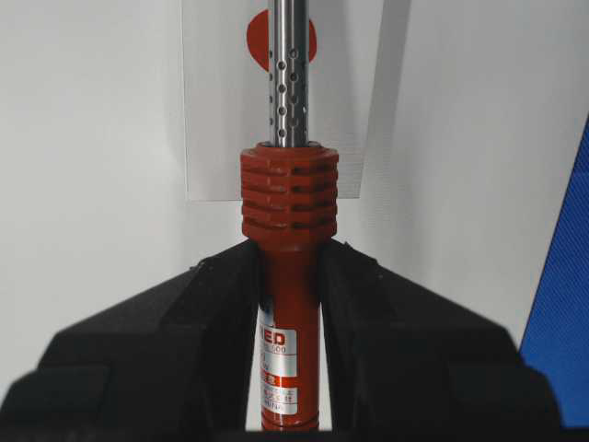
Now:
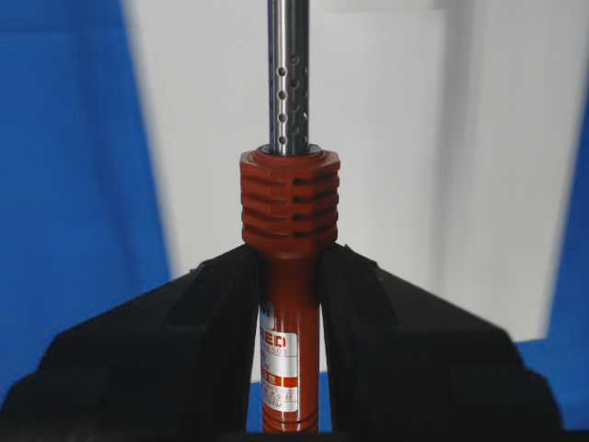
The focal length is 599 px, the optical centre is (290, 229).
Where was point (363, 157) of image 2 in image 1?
hidden
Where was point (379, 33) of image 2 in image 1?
hidden
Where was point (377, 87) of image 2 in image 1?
hidden
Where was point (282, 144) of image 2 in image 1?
moved
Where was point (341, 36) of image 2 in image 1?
hidden
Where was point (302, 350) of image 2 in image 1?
moved
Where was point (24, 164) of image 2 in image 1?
out of view
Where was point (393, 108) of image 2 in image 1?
hidden
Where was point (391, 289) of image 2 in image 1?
on the gripper
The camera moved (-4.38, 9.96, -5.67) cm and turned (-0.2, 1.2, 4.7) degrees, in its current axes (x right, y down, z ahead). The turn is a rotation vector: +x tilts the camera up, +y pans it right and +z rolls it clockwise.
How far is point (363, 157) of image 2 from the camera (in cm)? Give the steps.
Same point in image 1: hidden, so can't triangulate
Depth ≈ 30.8 cm
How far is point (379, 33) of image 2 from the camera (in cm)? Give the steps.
Same point in image 1: hidden, so can't triangulate
Depth ≈ 27.9 cm
